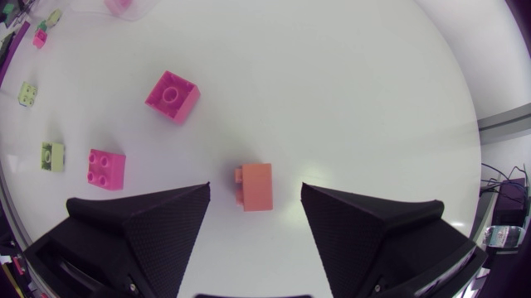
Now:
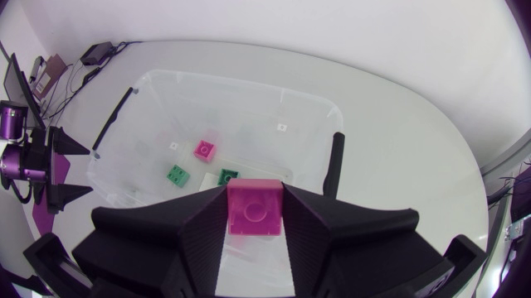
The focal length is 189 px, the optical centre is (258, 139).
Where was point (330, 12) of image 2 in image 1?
out of view
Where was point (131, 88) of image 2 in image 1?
out of view
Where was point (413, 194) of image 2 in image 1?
[378, 42]
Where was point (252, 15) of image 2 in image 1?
out of view
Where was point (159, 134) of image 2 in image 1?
out of view
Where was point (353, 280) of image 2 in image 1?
on the gripper
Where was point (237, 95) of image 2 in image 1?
out of view
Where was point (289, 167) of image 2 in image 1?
out of view
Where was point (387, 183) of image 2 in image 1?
[331, 5]
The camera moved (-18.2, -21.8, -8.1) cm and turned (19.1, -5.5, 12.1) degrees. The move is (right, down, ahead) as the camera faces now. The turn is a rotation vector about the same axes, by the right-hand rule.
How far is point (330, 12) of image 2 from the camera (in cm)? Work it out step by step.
Same point in image 1: out of view, so can't triangulate
Depth: about 36.7 cm
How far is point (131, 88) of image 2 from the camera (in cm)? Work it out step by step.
Same point in image 1: out of view, so can't triangulate
Depth: about 21.8 cm
